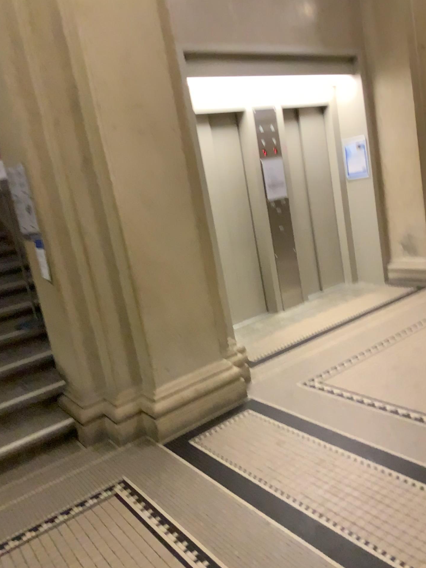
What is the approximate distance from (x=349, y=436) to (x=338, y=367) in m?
0.94

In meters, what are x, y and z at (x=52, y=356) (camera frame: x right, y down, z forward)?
(-1.19, 0.54, 3.51)

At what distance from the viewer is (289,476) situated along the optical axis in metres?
2.34

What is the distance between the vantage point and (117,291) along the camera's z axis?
2969mm

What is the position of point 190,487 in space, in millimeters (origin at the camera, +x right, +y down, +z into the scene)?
(-111, 1030, 2391)

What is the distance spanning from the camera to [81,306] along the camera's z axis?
301 cm

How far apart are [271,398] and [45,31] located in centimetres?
266

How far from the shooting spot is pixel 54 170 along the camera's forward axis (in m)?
2.87

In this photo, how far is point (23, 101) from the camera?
2.81m

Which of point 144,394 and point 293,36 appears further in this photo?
point 293,36

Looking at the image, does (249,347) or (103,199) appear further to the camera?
(249,347)

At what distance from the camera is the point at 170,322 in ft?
10.0

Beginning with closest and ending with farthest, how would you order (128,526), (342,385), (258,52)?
(128,526)
(342,385)
(258,52)

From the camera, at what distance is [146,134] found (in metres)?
2.85

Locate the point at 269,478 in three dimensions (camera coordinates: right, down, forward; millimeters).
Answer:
(279, 967, 2348)

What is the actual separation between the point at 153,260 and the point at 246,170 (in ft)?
7.89

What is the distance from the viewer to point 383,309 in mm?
4611

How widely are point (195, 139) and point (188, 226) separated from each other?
2.42 ft

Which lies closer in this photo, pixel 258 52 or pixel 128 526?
pixel 128 526

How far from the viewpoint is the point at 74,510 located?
240cm

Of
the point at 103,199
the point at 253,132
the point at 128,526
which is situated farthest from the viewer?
the point at 253,132

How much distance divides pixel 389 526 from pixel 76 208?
2313mm

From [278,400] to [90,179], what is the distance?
1.87 m
